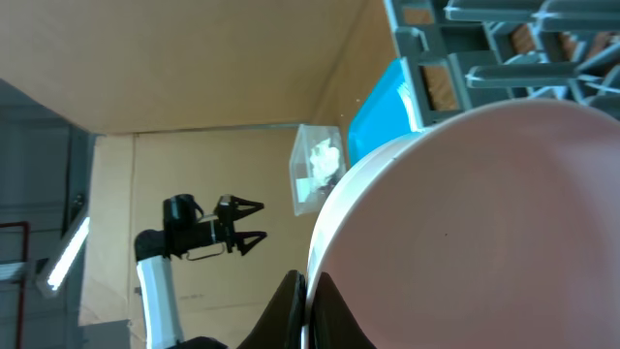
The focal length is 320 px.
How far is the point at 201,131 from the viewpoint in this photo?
1233 millimetres

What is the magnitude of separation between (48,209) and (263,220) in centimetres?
271.4

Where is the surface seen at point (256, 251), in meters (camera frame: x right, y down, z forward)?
(-0.194, 0.299, 1.197)

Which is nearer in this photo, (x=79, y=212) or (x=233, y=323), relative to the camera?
(x=233, y=323)

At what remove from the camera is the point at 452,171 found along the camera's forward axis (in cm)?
11.7

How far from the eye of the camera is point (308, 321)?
7.7 centimetres

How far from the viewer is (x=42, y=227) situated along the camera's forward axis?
2.802 m

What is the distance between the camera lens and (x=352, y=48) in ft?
2.226

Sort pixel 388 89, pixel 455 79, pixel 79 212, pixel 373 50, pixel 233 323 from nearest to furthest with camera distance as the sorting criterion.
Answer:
pixel 455 79 < pixel 388 89 < pixel 373 50 < pixel 233 323 < pixel 79 212

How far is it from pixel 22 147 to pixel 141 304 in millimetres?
2814

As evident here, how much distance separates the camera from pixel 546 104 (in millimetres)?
88

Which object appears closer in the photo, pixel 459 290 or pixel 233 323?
pixel 459 290

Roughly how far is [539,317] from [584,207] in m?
0.048

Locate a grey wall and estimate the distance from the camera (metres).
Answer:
(29, 174), 2.855 metres

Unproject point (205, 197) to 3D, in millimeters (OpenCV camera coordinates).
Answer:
(-388, 92, 1201)

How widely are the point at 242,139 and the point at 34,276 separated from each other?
275.9 cm

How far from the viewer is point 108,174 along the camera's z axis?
1160 mm

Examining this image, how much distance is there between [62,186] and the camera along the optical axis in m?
2.879
